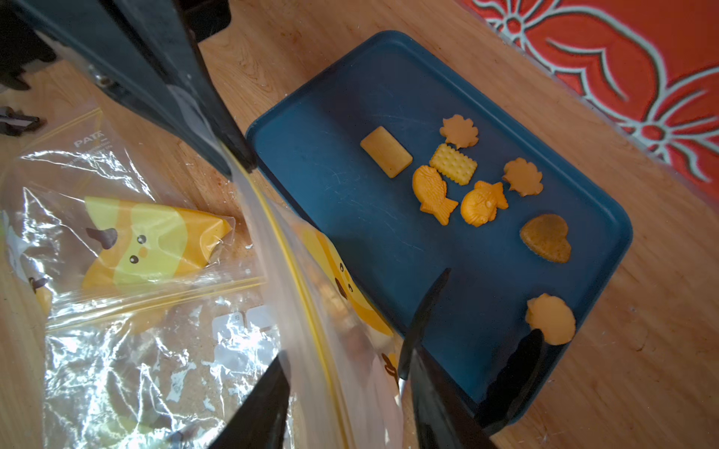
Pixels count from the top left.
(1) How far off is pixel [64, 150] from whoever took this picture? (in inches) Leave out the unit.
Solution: 9.1
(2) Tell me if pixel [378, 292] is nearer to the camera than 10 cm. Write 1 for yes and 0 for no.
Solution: 0
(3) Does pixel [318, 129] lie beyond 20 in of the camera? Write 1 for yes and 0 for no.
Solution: 0
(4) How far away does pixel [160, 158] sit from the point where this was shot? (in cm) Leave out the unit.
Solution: 29.3
